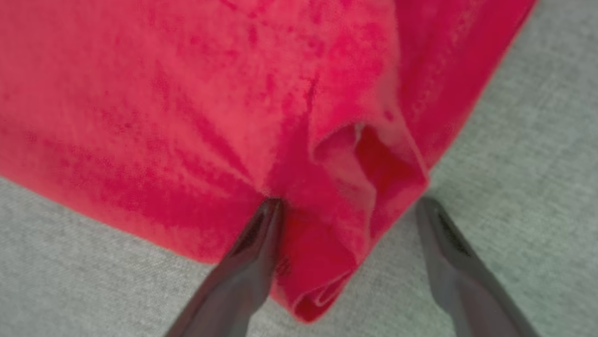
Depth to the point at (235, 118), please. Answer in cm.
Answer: 8.8 cm
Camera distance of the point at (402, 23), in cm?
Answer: 7.1 cm
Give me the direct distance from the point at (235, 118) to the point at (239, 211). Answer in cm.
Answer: 2.6 cm
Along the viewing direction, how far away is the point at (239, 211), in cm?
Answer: 9.6 cm
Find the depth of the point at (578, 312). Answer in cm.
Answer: 7.8 cm
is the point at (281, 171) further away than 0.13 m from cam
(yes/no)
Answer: no
